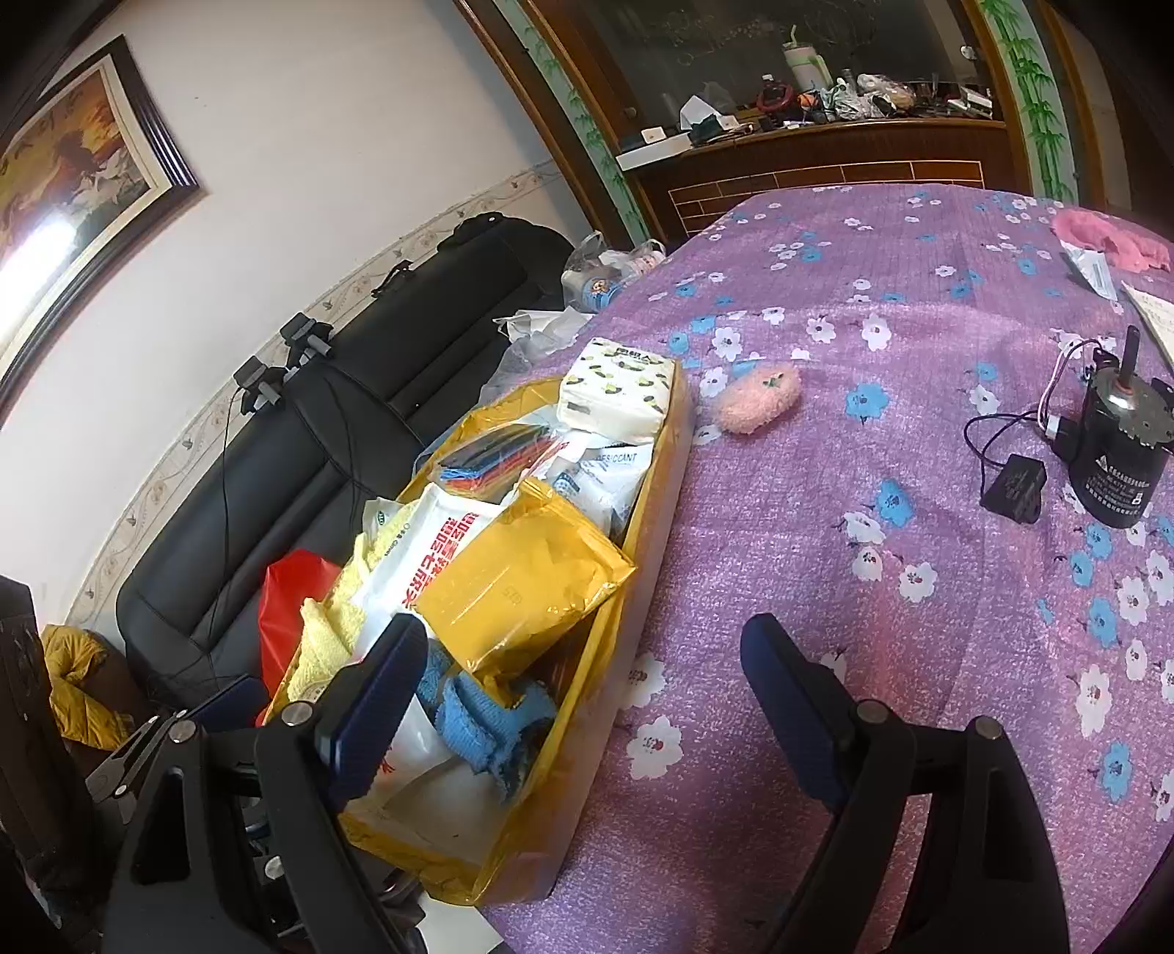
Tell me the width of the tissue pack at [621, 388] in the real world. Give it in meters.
0.055 meters.

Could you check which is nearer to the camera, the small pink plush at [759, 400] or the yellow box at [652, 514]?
The yellow box.

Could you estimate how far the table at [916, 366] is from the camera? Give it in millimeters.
225 millimeters.

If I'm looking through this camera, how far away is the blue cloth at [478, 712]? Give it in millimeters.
147 millimeters.

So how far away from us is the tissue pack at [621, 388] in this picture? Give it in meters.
0.228 meters.

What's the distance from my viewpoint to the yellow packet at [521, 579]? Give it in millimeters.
157 millimeters.

